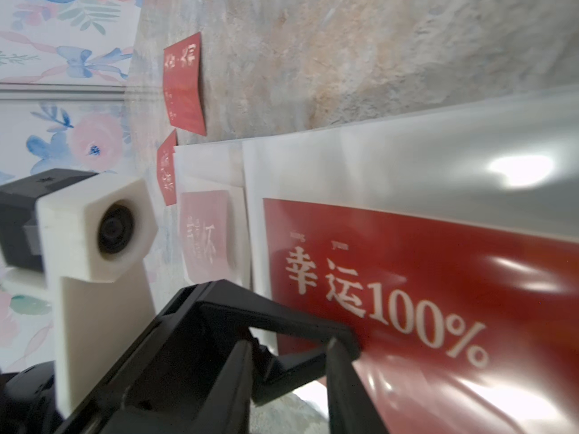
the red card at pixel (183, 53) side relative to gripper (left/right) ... left
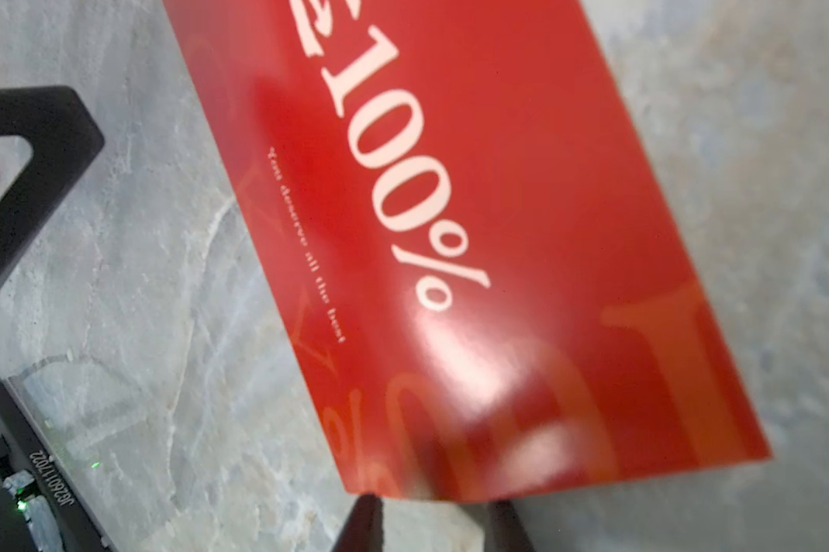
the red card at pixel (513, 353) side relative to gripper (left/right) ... right
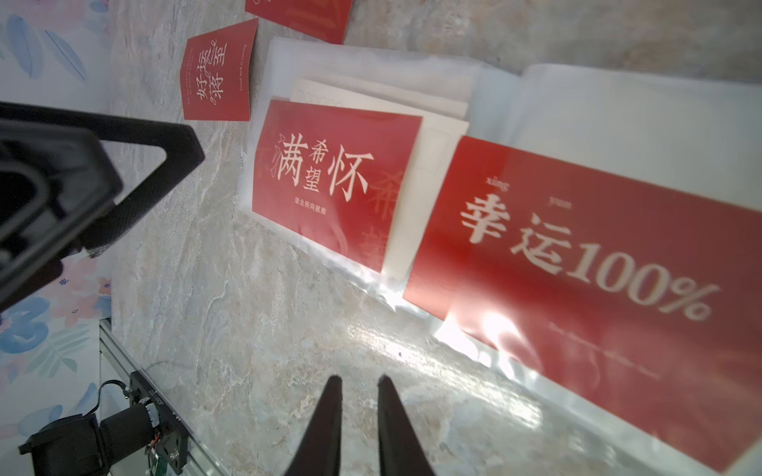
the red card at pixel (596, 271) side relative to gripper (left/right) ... right
